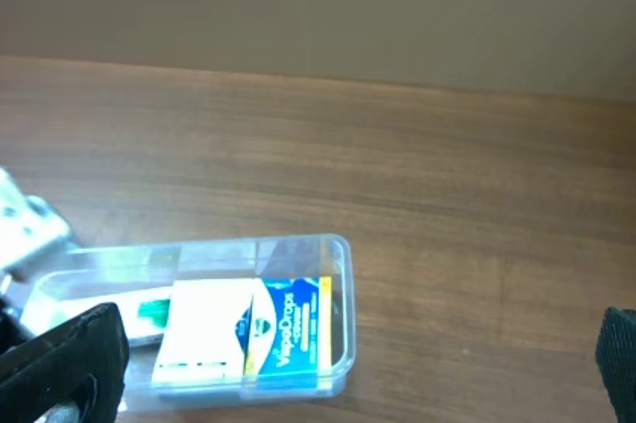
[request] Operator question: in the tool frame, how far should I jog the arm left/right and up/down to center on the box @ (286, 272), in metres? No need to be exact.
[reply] 0.10 left, 0.27 down
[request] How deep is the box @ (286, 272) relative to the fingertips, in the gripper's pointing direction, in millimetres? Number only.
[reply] 349
